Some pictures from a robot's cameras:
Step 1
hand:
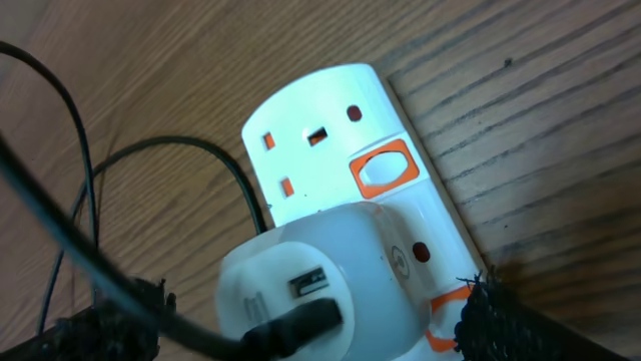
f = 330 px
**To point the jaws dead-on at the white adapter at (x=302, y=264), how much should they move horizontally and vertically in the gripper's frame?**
left by 0.4 centimeters and up by 1.2 centimeters

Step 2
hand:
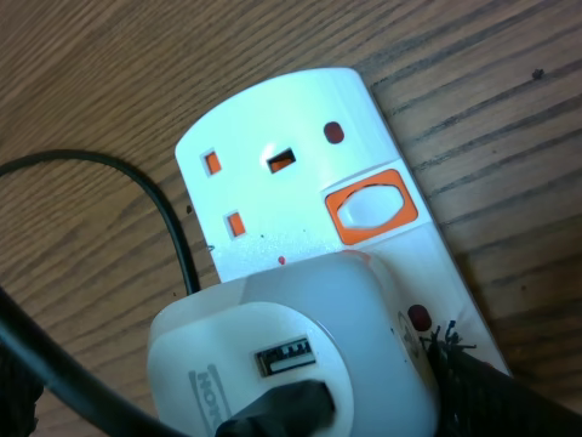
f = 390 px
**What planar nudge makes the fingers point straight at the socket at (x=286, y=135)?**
right by 1.5 centimeters and up by 4.4 centimeters

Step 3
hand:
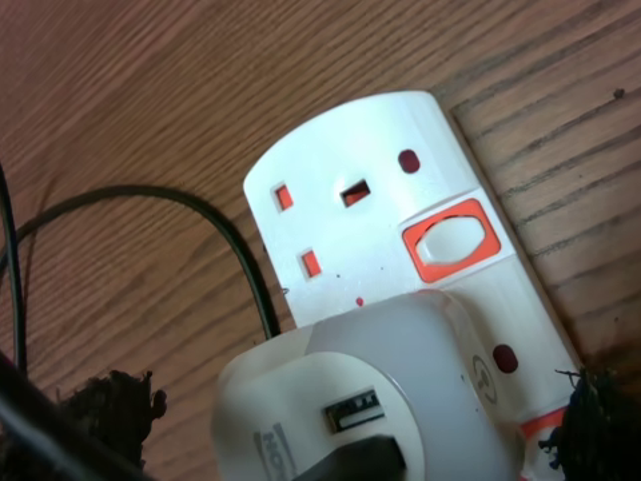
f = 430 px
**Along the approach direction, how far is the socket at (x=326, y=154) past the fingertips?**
5.0 centimeters

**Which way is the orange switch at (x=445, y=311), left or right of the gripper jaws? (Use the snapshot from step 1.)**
right

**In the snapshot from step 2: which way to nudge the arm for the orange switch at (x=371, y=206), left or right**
right

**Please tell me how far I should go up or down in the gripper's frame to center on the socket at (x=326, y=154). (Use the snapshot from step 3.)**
up by 4.2 centimeters

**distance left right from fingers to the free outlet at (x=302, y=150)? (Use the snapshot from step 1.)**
left by 0.7 centimeters

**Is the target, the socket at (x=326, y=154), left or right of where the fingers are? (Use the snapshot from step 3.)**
left

